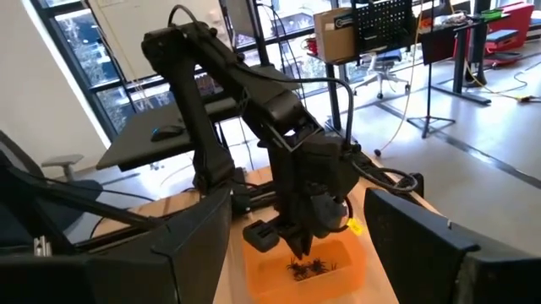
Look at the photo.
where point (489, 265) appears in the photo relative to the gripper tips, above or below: below
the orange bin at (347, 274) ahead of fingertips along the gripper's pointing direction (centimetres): 22.1
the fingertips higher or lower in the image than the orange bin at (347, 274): higher
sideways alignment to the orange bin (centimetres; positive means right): 9.4
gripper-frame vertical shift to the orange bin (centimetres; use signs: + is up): -25.7
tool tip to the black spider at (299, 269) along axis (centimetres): 28.5
